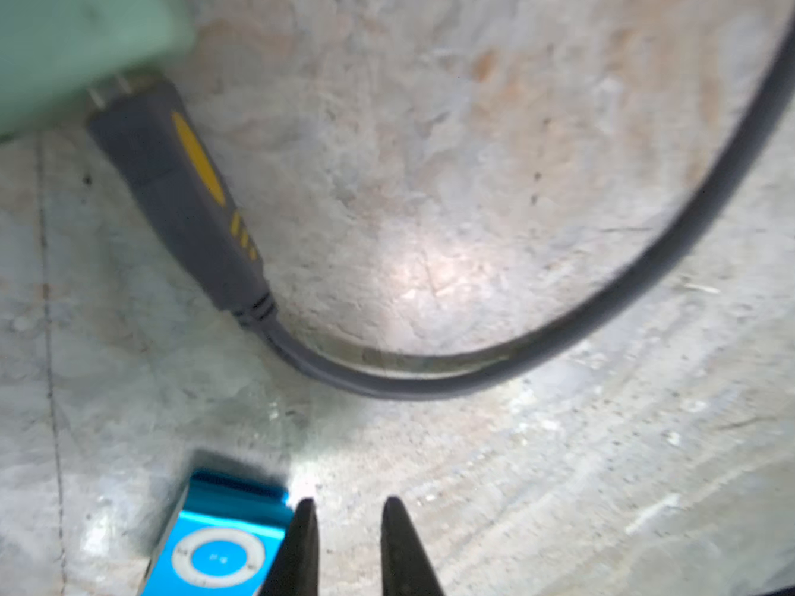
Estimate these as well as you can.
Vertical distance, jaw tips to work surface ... 16 mm
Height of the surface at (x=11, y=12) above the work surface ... 25 mm
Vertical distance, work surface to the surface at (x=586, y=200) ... 0 mm
